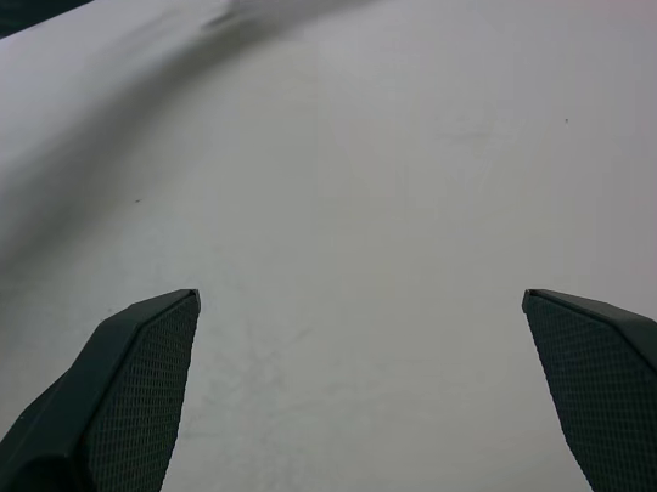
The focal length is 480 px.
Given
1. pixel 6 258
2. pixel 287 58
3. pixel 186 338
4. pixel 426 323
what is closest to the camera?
pixel 186 338

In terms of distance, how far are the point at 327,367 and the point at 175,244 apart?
107 millimetres

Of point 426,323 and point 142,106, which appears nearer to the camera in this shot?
point 426,323

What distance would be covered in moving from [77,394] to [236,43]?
0.395 meters

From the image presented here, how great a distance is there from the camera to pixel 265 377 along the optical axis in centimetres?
17.8

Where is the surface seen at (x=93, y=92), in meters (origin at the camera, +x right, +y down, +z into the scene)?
(-0.187, -0.122, 0.375)

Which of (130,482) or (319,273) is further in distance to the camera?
(319,273)

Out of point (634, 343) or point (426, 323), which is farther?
point (426, 323)

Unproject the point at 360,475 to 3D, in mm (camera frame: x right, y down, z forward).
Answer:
(10, 72, 148)

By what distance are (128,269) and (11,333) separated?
0.060 meters

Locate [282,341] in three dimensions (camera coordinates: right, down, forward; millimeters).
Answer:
(-18, 38, 187)

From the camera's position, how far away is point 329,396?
0.168 metres

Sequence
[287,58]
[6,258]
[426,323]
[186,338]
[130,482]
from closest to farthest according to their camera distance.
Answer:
[130,482], [186,338], [426,323], [6,258], [287,58]

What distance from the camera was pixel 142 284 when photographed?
220 millimetres

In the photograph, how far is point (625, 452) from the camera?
0.071 meters

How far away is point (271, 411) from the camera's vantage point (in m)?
0.169

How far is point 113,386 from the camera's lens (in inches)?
2.44

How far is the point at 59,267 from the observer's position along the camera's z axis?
24.0 cm

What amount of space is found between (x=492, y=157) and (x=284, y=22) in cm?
26.0

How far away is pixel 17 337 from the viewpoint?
0.700 ft

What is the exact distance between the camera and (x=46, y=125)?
348 millimetres

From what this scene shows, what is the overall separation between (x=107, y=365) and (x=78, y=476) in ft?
0.049
